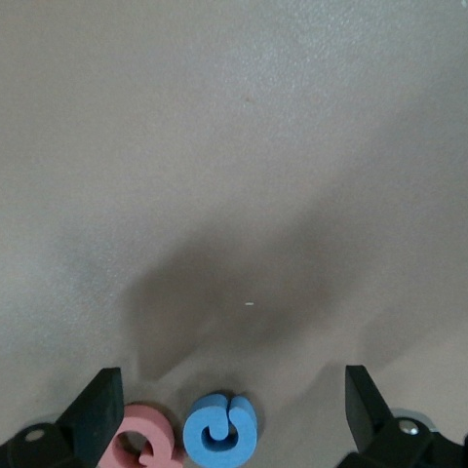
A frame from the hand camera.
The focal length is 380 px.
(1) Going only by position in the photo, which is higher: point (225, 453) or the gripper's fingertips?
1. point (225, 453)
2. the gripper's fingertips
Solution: 2. the gripper's fingertips
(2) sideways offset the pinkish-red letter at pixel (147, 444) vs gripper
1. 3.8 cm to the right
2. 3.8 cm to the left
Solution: 2. 3.8 cm to the left
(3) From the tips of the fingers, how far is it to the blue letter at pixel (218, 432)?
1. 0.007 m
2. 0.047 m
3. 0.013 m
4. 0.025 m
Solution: 4. 0.025 m
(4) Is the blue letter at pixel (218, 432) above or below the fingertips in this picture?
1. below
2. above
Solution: 1. below
